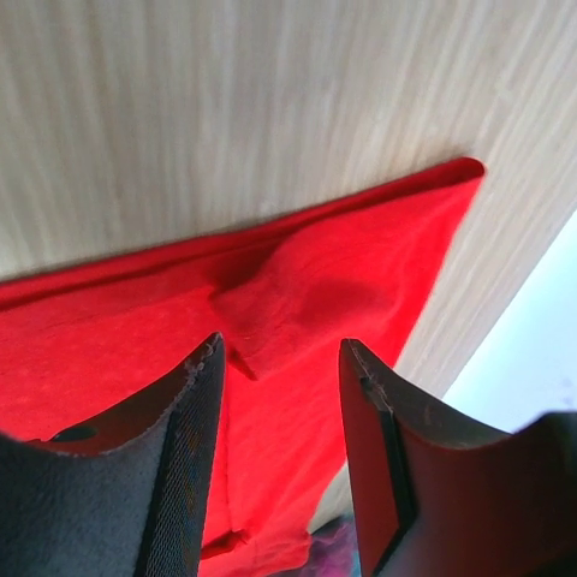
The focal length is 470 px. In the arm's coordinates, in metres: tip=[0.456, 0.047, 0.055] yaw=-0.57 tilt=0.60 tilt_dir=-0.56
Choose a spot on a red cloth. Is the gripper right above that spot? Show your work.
Red cloth: at (35, 354)
Spot straight below the gripper: (222, 272)
Error right in the image ~ -0.065 m
Error up in the image ~ 0.000 m
Image right, in the arm's axes = (cos(yaw), sin(yaw)) = (cos(-0.57), sin(-0.57)) = (0.842, -0.540)
Image up, in the arm's axes = (-sin(yaw), cos(yaw)) = (0.540, 0.842)
Move = error right * image right + error up * image up = -0.065 * (0.842, -0.540) + 0.000 * (0.540, 0.842) = (-0.055, 0.035) m
New position = tip + move = (0.456, 0.047) + (-0.055, 0.035) = (0.401, 0.082) m
Length of the move = sqrt((-0.055)**2 + 0.035**2) = 0.065 m
Lined up (within 0.02 m)? 0.065 >= 0.02, so no
